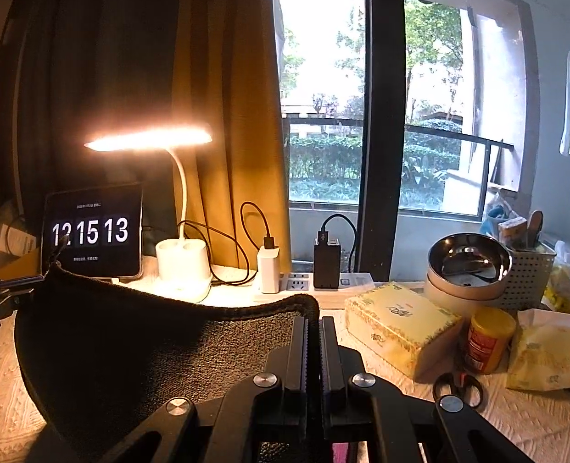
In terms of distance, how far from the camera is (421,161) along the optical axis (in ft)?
6.710

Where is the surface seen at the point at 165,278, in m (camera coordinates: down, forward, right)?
(0.078, 0.453, -0.206)

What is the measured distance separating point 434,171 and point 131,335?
2375 mm

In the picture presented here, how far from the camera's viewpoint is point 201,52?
14.70 inches

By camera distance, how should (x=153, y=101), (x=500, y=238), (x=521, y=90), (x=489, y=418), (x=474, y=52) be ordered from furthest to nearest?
1. (x=474, y=52)
2. (x=521, y=90)
3. (x=153, y=101)
4. (x=500, y=238)
5. (x=489, y=418)

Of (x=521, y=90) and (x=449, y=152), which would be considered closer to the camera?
(x=521, y=90)

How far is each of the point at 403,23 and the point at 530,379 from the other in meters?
0.604

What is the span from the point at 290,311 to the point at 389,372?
19.5 centimetres

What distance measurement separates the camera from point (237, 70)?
374 millimetres

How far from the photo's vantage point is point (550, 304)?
0.962 feet

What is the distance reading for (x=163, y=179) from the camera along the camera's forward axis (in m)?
0.504

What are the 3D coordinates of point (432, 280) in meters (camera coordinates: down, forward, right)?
(0.061, 0.318, 0.185)

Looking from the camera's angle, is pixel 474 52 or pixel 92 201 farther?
pixel 474 52

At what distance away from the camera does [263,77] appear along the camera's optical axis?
0.361m

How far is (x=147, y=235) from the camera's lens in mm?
531

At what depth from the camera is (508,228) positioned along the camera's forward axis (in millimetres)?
302

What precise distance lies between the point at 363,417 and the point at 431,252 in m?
0.340

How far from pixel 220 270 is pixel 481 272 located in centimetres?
42.9

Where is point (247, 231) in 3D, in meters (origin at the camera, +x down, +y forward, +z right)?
(0.000, 0.479, -0.064)

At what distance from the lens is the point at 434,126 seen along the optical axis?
6.054 ft

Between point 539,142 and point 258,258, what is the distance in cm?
223.8

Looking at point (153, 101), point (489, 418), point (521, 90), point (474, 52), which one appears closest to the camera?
point (489, 418)

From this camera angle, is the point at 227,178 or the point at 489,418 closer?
the point at 489,418
